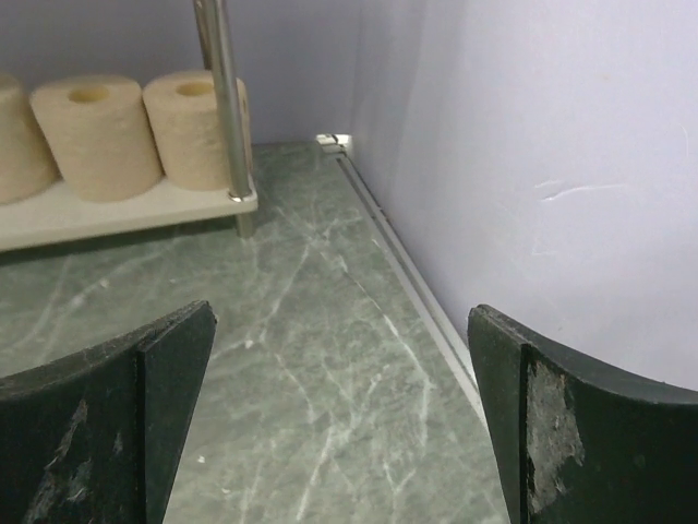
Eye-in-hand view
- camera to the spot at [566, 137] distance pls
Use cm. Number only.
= 33.4
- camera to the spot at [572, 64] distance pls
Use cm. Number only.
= 31.6
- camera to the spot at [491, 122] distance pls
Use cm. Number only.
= 41.4
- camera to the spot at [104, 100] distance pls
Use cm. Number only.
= 46.0
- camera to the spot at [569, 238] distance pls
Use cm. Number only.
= 35.0
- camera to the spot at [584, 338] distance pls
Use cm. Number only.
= 35.4
